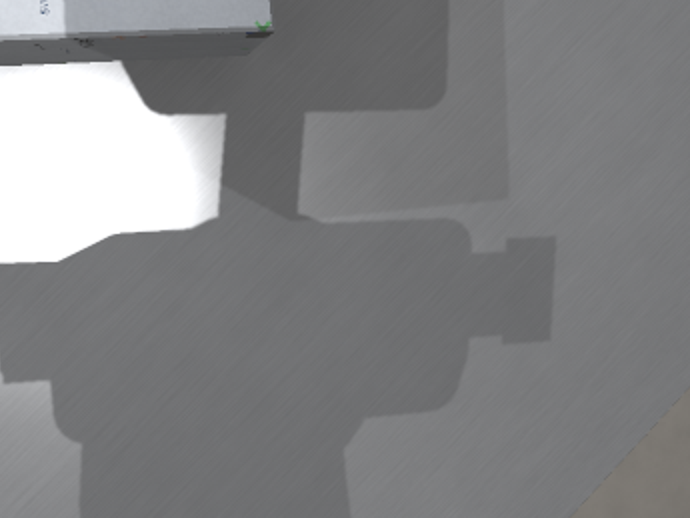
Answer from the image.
[request] i need the depth for the point at (x=359, y=341)
Round it. Reply in plain English.
[reply] Relative to the camera, the point at (x=359, y=341) sits at a depth of 21 cm.
[request] Which would the camera see as farther away: the point at (x=667, y=101) or the point at (x=95, y=99)? Reply in plain English.
[reply] Out of the point at (x=667, y=101) and the point at (x=95, y=99), the one further from the camera is the point at (x=667, y=101).
[request] How much more depth does the point at (x=585, y=395) have than the point at (x=309, y=133)? Round it. Reply in plain English.
[reply] From the viewpoint, the point at (x=585, y=395) is farther than the point at (x=309, y=133) by approximately 3 cm.
[request] Report the depth value at the point at (x=329, y=75). Round it. Reply in plain English.
[reply] The point at (x=329, y=75) is at a depth of 19 cm.
